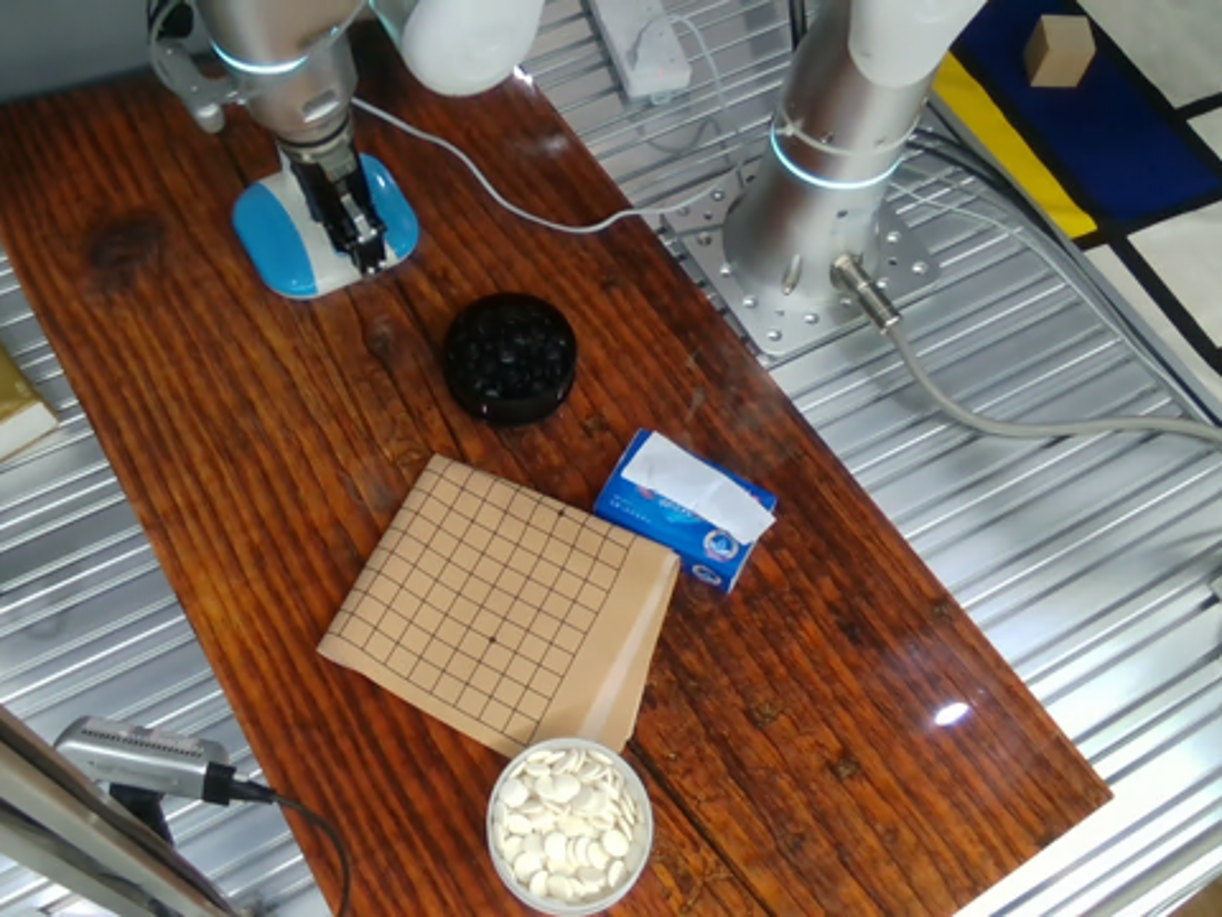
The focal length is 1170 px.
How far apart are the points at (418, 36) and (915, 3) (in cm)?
38.5
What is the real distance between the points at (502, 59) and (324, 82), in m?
0.17
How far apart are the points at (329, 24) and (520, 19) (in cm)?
16.9
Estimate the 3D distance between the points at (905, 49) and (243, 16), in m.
0.51
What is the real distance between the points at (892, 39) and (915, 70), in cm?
5.3
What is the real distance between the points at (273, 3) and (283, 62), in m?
0.06
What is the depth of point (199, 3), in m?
0.83
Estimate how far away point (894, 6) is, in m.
0.88
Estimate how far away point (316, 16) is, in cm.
85.6
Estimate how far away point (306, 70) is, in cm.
88.9
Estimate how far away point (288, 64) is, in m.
0.87
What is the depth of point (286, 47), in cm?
85.6
